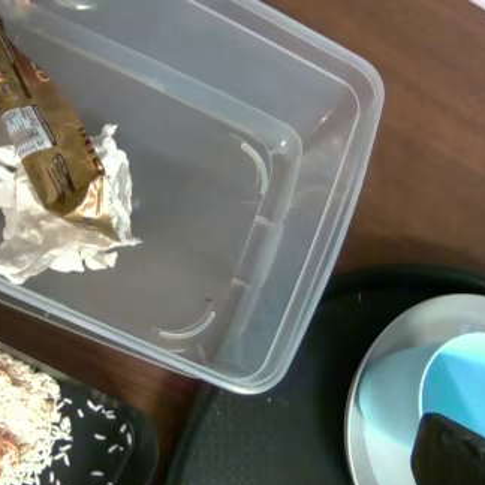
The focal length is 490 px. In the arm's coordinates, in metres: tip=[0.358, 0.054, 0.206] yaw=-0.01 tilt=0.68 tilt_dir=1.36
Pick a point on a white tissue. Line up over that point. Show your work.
White tissue: pixel (47, 241)
Spot straight below the gripper: (122, 395)
Gap right in the image ≈ -0.047 m
Gap up in the image ≈ 0.082 m
Image right, in the arm's axes = (cos(yaw), sin(yaw)) = (cos(-0.01), sin(-0.01)) = (1.000, -0.010)
Image up, in the arm's axes = (-sin(yaw), cos(yaw)) = (0.010, 1.000)
Move = gap right * image right + gap up * image up = -0.047 * (1.000, -0.010) + 0.082 * (0.010, 1.000) = (-0.046, 0.082) m
Target = tip + move = (0.358, 0.054) + (-0.046, 0.082) = (0.312, 0.136) m
Length of the move = sqrt((-0.046)^2 + 0.082^2) = 0.094 m
Lined up before the move (within 0.02 m)? 0.094 >= 0.02, so no
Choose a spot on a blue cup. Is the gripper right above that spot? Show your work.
Blue cup: pixel (472, 379)
Spot straight below the gripper: (122, 395)
Gap right in the image ≈ 0.201 m
Gap up in the image ≈ 0.012 m
Image right, in the arm's axes = (cos(yaw), sin(yaw)) = (cos(-0.01), sin(-0.01)) = (1.000, -0.010)
Image up, in the arm's axes = (-sin(yaw), cos(yaw)) = (0.010, 1.000)
Move = gap right * image right + gap up * image up = 0.201 * (1.000, -0.010) + 0.012 * (0.010, 1.000) = (0.201, 0.010) m
Target = tip + move = (0.358, 0.054) + (0.201, 0.010) = (0.559, 0.064) m
Length of the move = sqrt(0.201^2 + 0.010^2) = 0.201 m
Lined up (within 0.02 m)? 0.201 >= 0.02, so no
